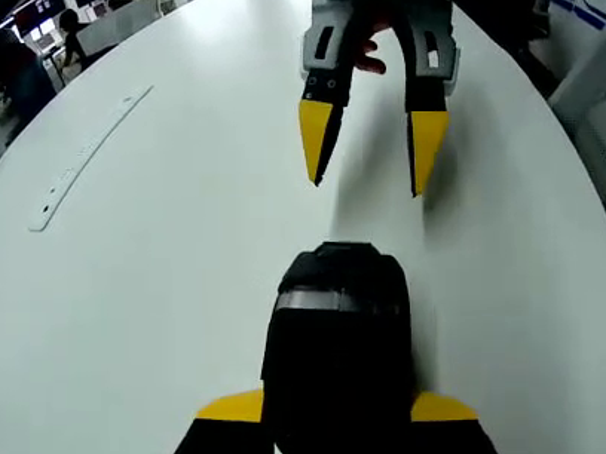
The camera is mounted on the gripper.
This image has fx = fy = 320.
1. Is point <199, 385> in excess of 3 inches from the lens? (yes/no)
Yes.
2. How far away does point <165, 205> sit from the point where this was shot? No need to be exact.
10 inches.
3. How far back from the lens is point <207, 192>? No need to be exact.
Its depth is about 10 inches.
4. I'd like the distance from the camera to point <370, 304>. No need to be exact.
It's roughly 3 inches from the lens.
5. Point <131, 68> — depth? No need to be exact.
Looks like 23 inches.
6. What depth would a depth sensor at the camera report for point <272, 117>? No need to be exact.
About 12 inches from the camera.
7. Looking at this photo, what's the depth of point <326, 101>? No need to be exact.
7 inches from the camera.
